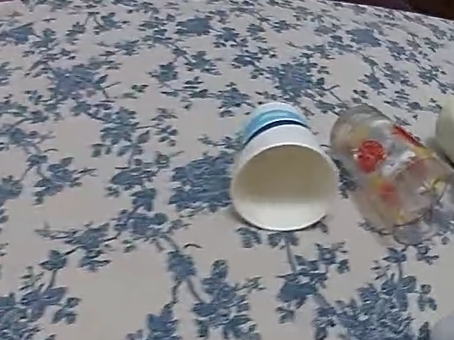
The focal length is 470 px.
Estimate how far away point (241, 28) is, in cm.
57.3
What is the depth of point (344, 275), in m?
0.305
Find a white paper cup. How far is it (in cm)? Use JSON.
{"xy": [285, 184], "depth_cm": 30.9}
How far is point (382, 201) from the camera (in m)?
0.340
